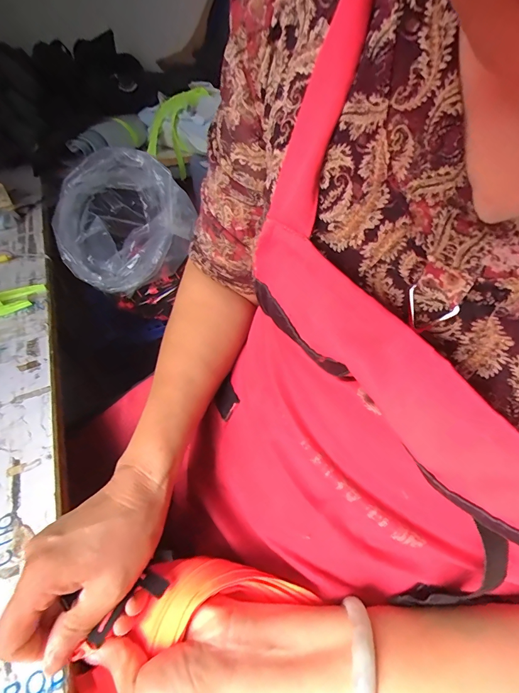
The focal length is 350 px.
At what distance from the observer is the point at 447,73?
142 millimetres

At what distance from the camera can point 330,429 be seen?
0.772ft

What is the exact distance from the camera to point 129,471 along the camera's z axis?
0.263 meters

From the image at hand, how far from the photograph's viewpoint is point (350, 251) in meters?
0.185

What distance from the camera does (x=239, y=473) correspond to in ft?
1.010

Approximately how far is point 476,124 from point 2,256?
2.305 ft

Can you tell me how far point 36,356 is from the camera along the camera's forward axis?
443 millimetres

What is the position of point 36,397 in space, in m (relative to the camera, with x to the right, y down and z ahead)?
(-0.251, 0.057, 0.396)

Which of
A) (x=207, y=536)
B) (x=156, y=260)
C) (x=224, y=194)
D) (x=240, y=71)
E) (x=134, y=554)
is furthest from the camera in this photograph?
(x=156, y=260)

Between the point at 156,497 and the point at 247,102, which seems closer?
the point at 247,102

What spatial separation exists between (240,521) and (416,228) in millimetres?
266

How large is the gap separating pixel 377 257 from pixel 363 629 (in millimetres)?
214

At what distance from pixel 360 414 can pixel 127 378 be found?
0.690 meters

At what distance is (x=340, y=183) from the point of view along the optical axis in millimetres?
177

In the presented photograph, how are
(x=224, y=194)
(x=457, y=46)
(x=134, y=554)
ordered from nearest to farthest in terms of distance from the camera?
(x=457, y=46) < (x=134, y=554) < (x=224, y=194)

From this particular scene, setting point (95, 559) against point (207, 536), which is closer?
point (95, 559)

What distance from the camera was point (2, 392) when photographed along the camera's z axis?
0.399m

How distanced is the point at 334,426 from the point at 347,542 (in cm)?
7.9

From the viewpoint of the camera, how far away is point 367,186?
17.3cm

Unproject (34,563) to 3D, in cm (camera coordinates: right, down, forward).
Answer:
(-13.9, 13.4, 21.7)

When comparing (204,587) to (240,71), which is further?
(204,587)

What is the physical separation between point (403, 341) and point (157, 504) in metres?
0.205

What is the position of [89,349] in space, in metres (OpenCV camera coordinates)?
(-0.347, 0.007, 0.717)
